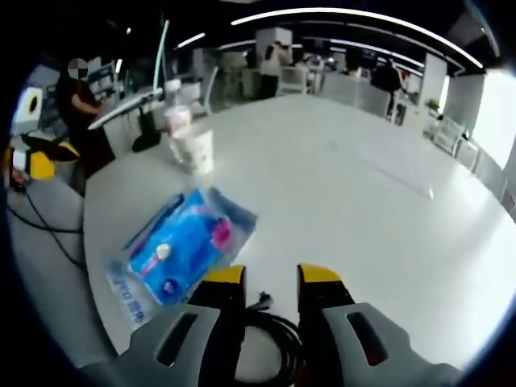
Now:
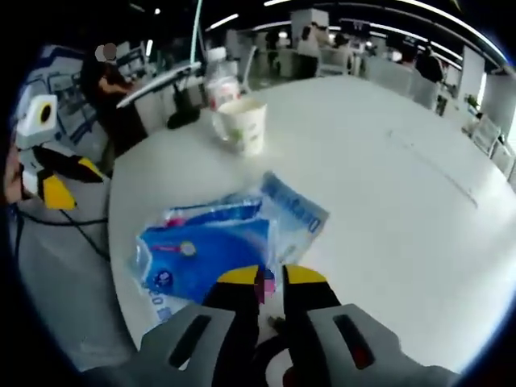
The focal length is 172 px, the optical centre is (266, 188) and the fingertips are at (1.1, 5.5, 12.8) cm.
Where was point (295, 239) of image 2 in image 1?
[232, 239]
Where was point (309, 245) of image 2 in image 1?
[243, 243]
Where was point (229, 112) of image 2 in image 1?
[182, 137]
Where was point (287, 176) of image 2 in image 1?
[229, 189]
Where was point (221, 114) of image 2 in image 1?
[175, 140]
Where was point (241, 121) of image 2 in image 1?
[191, 145]
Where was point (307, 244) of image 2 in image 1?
[242, 242]
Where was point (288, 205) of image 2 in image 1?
[225, 212]
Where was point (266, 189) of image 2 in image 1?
[208, 201]
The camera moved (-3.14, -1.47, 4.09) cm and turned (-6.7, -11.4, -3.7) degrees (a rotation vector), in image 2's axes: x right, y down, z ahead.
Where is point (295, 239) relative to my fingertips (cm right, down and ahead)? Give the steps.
Match in image 1: (232, 239)
Lens distortion: too large to triangulate
Depth ≈ 16.0 cm
Right of the camera ≈ 2.8 cm
Down from the camera ≈ 5.0 cm
Offset = (right, down, depth) − fingertips = (2.8, 5.0, 16.0) − (1.1, 5.5, 12.8) = (1.7, -0.5, 3.2) cm
Would closing now pinch that exact spot? no
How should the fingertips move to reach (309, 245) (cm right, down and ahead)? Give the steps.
Match in image 1: (243, 243)
Lens distortion: too large to triangulate
Depth ≈ 15.2 cm
Right of the camera ≈ 4.0 cm
Down from the camera ≈ 5.3 cm
Offset = (right, down, depth) − fingertips = (4.0, 5.3, 15.2) − (1.1, 5.5, 12.8) = (2.9, -0.2, 2.4) cm
Would closing now pinch that exact spot? no
